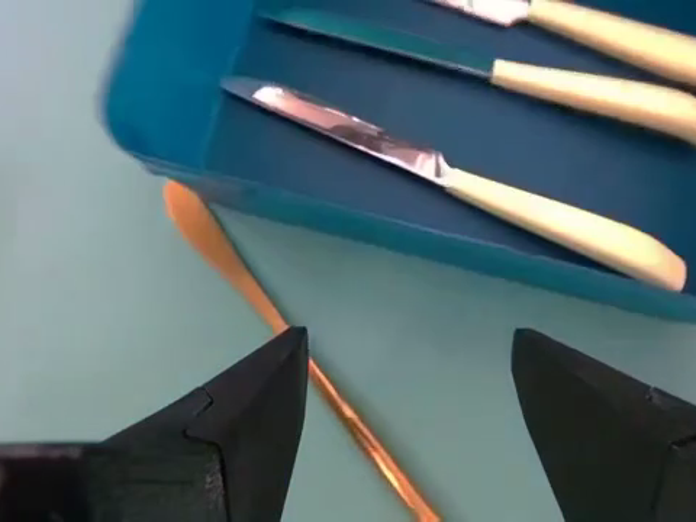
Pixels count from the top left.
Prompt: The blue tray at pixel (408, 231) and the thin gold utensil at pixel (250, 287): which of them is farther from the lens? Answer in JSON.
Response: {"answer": "thin gold utensil"}

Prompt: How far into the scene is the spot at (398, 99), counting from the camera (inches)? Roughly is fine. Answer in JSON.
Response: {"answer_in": 8}

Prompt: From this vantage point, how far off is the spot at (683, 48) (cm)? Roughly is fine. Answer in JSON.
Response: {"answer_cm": 21}

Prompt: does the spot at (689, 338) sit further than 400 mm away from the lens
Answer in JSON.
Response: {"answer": false}

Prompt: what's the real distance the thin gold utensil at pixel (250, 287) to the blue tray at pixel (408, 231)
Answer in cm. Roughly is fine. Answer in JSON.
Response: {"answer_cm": 8}

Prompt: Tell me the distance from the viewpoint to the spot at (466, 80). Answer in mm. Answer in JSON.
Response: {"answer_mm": 216}

